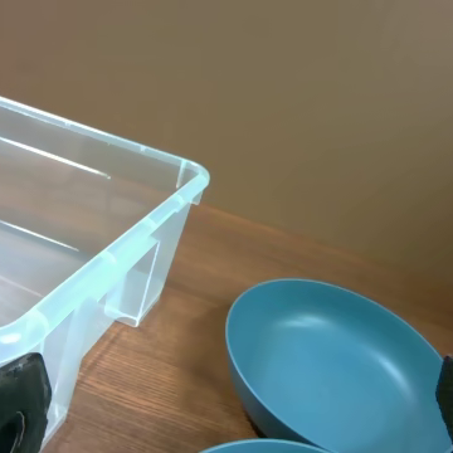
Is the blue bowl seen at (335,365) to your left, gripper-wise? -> Nope.
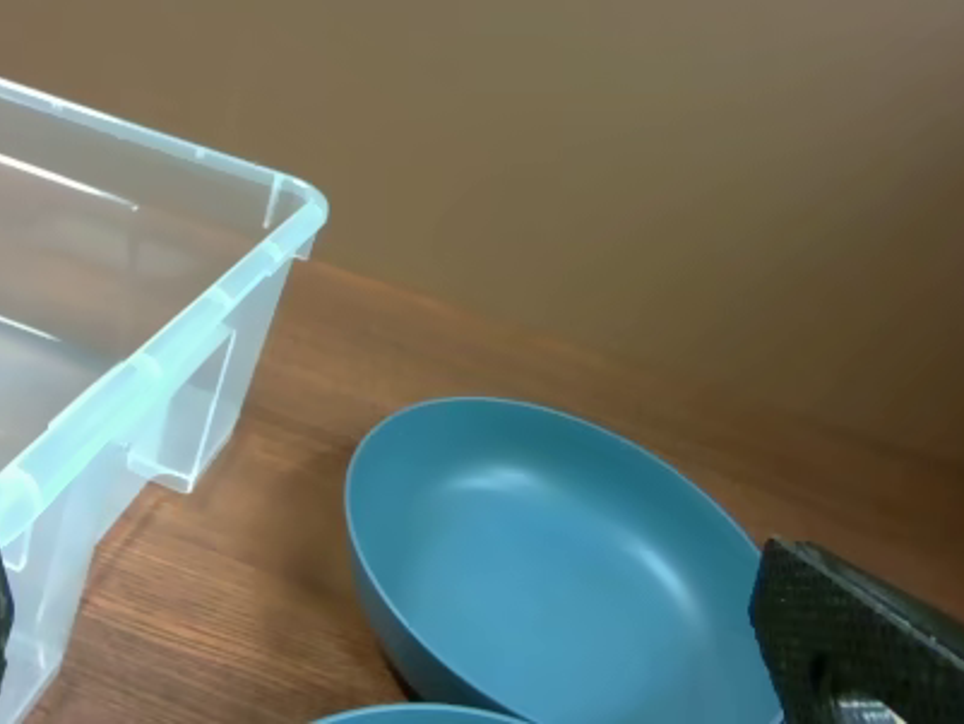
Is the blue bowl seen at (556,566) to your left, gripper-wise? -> Nope.
